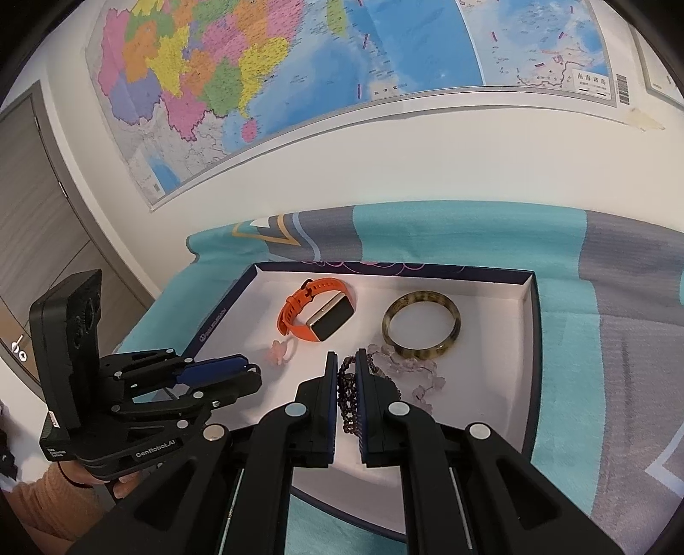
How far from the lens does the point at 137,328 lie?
0.383m

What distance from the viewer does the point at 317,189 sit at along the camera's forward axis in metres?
0.306

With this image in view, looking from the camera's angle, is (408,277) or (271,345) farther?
(271,345)

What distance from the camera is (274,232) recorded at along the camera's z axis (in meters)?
0.363

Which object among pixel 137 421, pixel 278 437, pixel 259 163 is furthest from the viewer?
pixel 259 163

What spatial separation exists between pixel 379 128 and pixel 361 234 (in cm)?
12.4

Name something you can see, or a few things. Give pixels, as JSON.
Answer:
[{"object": "dark purple beaded bracelet", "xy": [346, 395]}]

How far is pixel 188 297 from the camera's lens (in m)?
0.390

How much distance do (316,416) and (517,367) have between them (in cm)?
14.4

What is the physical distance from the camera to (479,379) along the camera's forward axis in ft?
0.497

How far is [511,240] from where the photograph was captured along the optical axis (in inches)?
8.32

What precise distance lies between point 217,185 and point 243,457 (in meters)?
0.434

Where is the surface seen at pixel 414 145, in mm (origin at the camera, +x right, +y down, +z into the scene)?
(67, -144, 217)

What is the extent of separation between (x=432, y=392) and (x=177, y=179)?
55.7 cm

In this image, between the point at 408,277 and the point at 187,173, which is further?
the point at 187,173

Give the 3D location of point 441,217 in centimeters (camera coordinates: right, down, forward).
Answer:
(9.6, -7.7, 23.9)

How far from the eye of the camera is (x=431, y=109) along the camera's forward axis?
0.594ft

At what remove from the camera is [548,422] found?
0.111 meters
